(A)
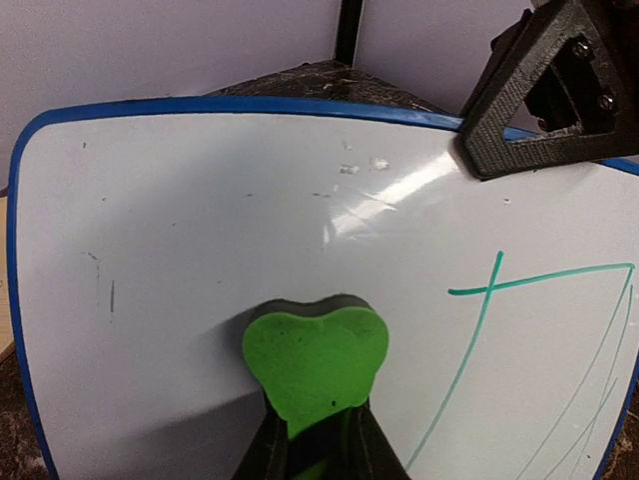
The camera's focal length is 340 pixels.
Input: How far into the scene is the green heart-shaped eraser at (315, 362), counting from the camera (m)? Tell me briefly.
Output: Its depth is about 0.087 m.
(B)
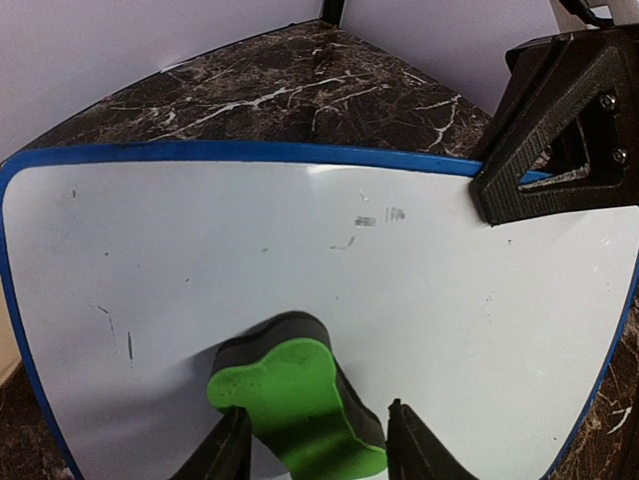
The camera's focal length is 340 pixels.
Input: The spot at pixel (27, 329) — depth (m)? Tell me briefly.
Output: Depth: 0.094 m.
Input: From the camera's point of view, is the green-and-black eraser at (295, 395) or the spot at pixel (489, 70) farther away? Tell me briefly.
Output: My answer is the spot at pixel (489, 70).
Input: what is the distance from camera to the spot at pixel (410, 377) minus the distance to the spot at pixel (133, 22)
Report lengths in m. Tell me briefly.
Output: Something like -0.216 m.
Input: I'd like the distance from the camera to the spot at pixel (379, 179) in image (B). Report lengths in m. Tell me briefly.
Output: It's roughly 0.100 m from the lens.
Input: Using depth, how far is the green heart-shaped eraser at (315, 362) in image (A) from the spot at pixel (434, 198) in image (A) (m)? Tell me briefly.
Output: approx 0.062 m
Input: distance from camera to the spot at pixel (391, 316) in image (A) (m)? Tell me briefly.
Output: About 0.104 m.
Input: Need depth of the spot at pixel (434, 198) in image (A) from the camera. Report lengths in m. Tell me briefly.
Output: Estimated at 0.104 m.
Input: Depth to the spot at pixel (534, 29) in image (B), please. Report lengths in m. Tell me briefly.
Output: It's about 0.374 m away.
